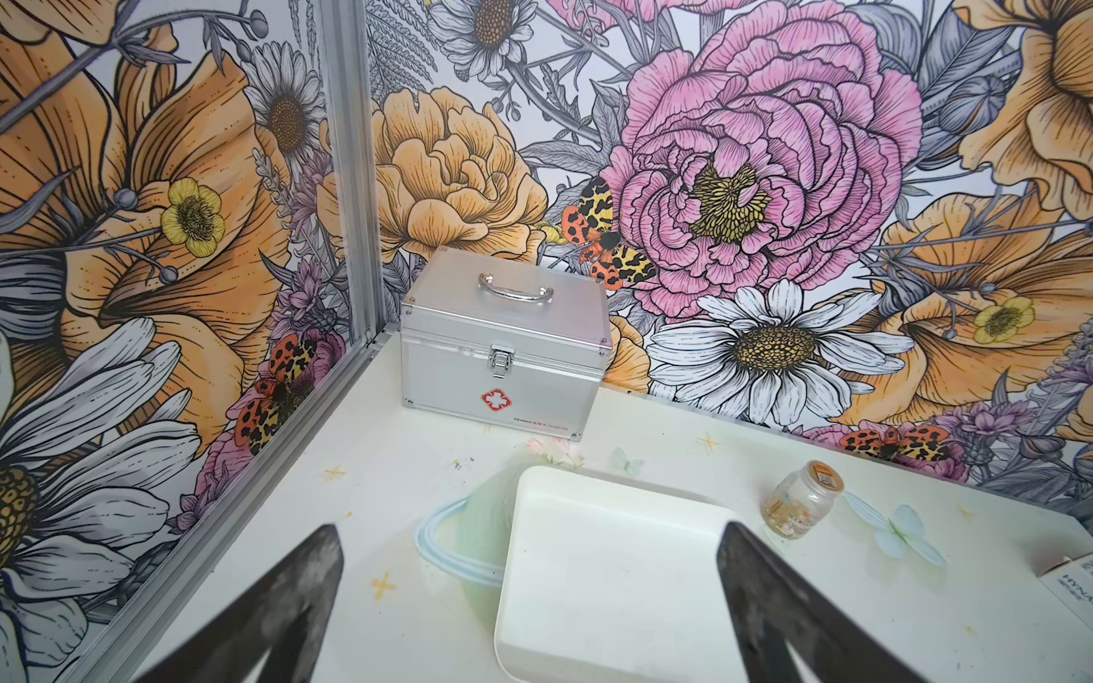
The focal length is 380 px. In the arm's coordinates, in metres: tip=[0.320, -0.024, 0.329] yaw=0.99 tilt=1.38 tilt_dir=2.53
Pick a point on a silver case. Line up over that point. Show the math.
Silver case: at (464, 325)
Going straight down, the gripper lands: below the image
Error right in the image ≈ -0.054 m
Error up in the image ≈ 0.314 m
Image right, in the arm's axes = (cos(yaw), sin(yaw)) = (cos(0.99), sin(0.99)) = (0.549, 0.836)
Image up, in the arm's axes = (-sin(yaw), cos(yaw)) = (-0.836, 0.549)
Move = error right × image right + error up × image up = -0.054 × (0.549, 0.836) + 0.314 × (-0.836, 0.549) = (-0.292, 0.127) m
Target = tip + move = (0.320, -0.024) + (-0.292, 0.127) = (0.028, 0.103) m
Distance to move = √((-0.292)² + 0.127²) = 0.318 m
Lined up already (within 0.02 m)? 0.318 ≥ 0.02, so no
